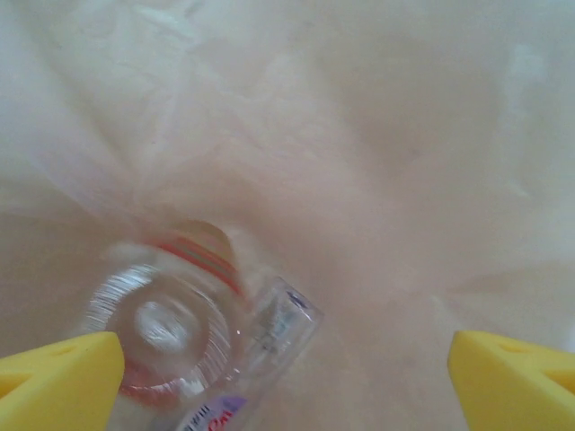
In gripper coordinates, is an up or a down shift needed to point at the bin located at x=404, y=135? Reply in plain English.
In the gripper's own frame, pointing straight at the bin located at x=404, y=135 requires the gripper to move up.
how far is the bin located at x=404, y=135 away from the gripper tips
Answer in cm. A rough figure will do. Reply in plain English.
The bin located at x=404, y=135 is located 8 centimetres from the end effector's fingertips.
